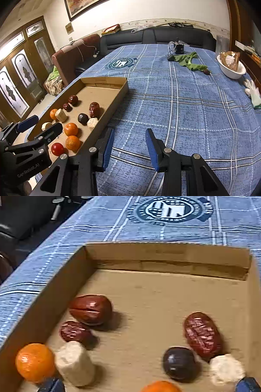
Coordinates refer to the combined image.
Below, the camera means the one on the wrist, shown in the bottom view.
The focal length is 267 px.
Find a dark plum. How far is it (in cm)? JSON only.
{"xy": [179, 362], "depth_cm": 19.6}
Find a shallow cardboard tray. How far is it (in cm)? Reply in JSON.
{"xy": [256, 320], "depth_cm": 22.3}
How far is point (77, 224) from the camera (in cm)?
42.9
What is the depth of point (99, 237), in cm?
39.2
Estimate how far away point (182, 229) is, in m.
0.39
